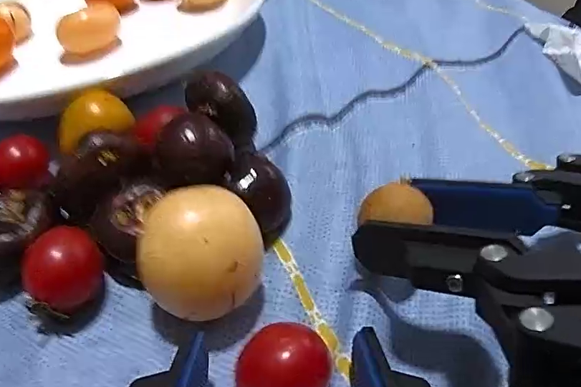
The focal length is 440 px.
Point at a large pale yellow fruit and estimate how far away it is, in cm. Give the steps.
Pixel: (198, 246)
Opposite edges: (137, 253), (263, 253)
Span in the image = 263 - 137 = 126 px
True span: about 3.9 cm
Distance = focal length * true span / span in the image = 440 * 3.9 / 126 = 13.6 cm
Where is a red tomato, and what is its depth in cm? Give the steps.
Pixel: (286, 362)
Opposite edges: (236, 371), (330, 371)
Span in the image = 330 - 236 = 94 px
True span: about 2.6 cm
Distance = focal length * true span / span in the image = 440 * 2.6 / 94 = 12.2 cm
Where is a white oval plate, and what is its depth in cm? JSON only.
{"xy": [155, 59], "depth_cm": 19.7}
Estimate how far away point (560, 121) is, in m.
0.234
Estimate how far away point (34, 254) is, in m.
0.137
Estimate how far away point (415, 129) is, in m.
0.221
